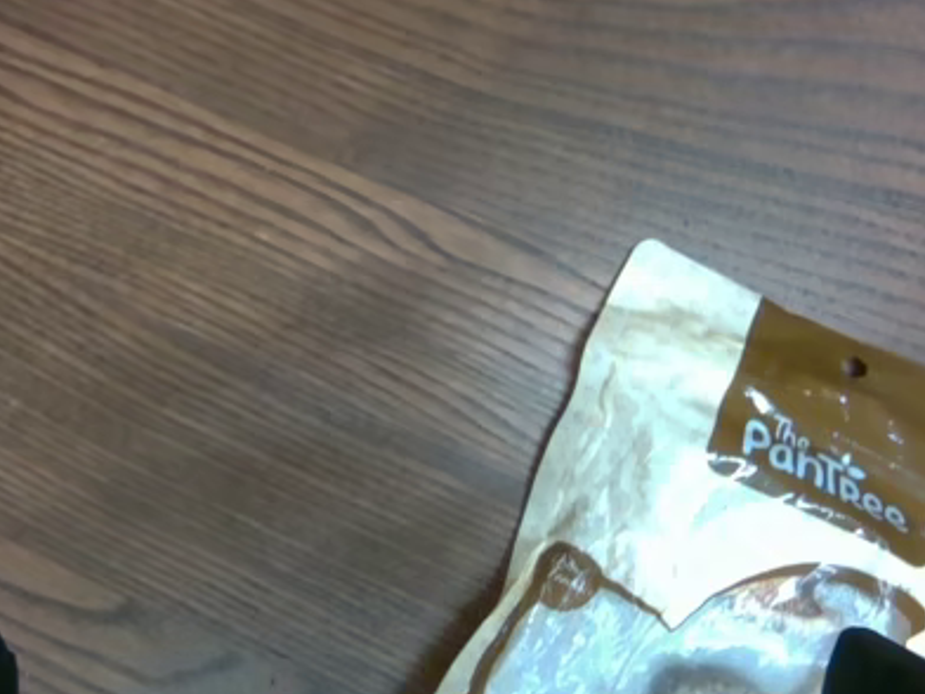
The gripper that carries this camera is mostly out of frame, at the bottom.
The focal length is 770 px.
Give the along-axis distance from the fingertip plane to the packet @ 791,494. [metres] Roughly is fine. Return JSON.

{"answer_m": 0.11}

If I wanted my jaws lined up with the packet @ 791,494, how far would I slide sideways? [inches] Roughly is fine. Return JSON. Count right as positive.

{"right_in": 4}

